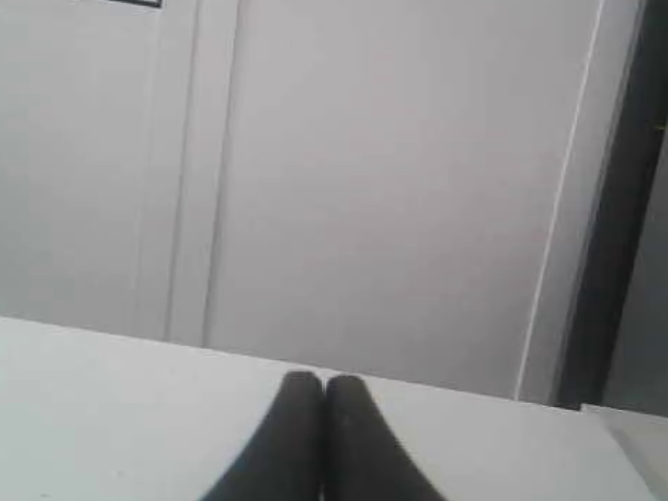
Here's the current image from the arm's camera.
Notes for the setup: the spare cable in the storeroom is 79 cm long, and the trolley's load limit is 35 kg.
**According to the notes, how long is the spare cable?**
79 cm

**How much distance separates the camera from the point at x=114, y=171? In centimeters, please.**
Relative to the camera, the point at x=114, y=171 sits at a depth of 107.4 cm.

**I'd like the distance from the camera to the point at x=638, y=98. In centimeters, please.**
The point at x=638, y=98 has a depth from the camera of 102.4 cm.

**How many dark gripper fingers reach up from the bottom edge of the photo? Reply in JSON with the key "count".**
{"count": 2}

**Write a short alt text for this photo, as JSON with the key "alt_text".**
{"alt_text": "A robot gripper in front of a bare white surface, with pale grey panels behind it"}

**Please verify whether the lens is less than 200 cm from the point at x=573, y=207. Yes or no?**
yes

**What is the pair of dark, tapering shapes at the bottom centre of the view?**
Gripper fingers

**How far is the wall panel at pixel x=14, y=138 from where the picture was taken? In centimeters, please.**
The distance from the camera to the wall panel at pixel x=14, y=138 comes out to 106.6 cm.

